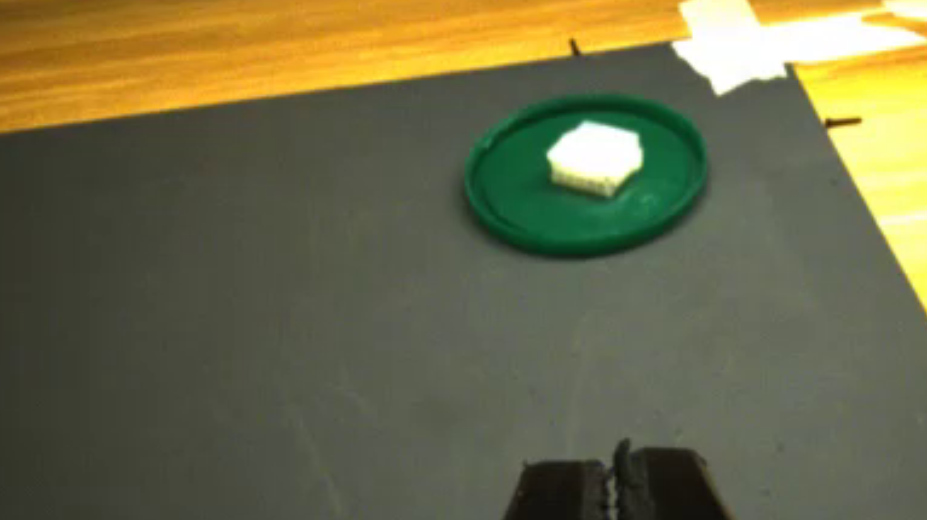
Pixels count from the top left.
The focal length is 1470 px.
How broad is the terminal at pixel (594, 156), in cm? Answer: 2.7 centimeters.
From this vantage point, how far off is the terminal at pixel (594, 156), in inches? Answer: 16.6 inches.
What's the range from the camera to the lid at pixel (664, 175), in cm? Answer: 42.1 centimeters.
